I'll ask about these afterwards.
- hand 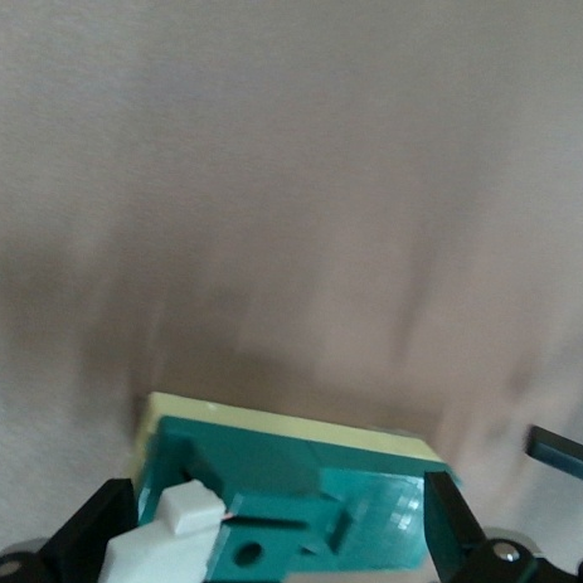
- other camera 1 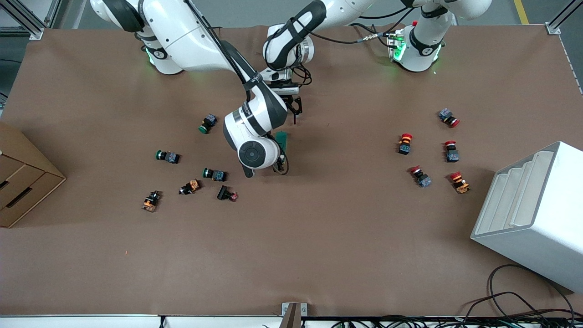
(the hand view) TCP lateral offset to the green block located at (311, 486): Right: 1.0 cm.
